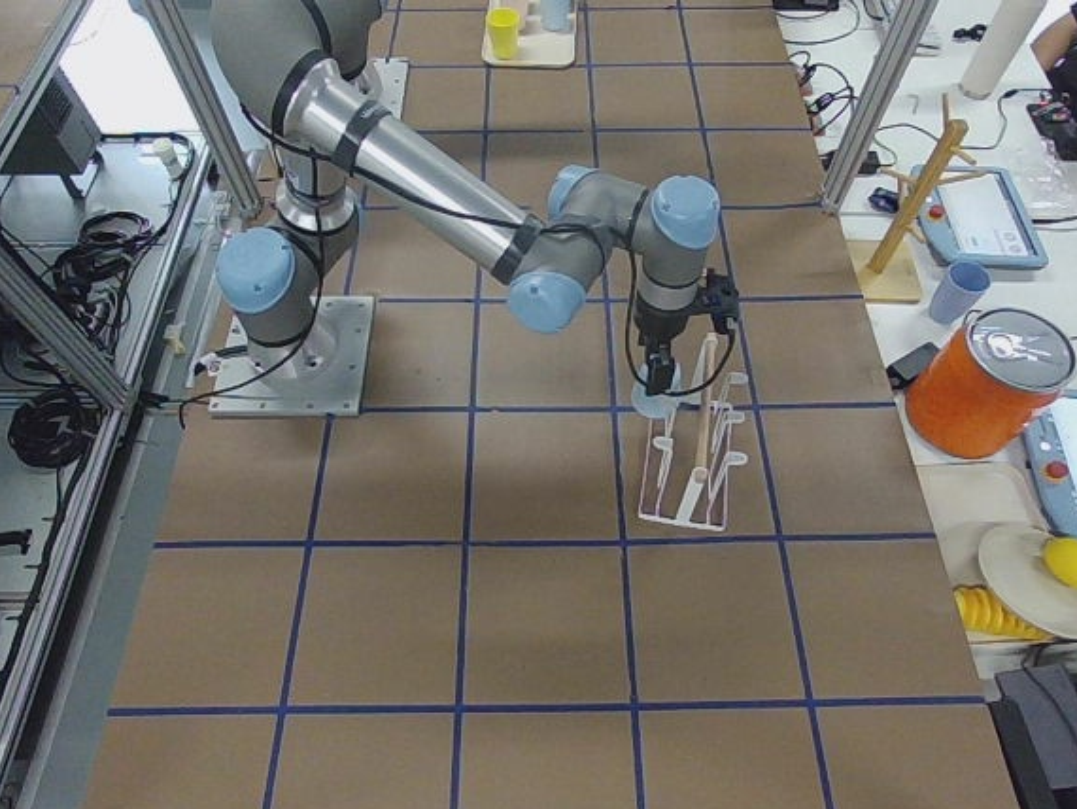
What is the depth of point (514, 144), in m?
1.512
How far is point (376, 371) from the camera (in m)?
1.221
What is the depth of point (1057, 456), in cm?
117.3
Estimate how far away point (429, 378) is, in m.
1.213
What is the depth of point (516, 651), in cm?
98.2
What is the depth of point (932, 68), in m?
1.768
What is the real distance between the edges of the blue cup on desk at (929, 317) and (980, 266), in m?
0.118
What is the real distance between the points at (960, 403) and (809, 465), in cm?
25.8
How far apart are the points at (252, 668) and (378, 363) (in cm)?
53.4
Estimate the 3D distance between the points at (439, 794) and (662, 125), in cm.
138.7
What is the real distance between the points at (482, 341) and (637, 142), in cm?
61.9
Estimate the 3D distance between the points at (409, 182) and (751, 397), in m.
0.708
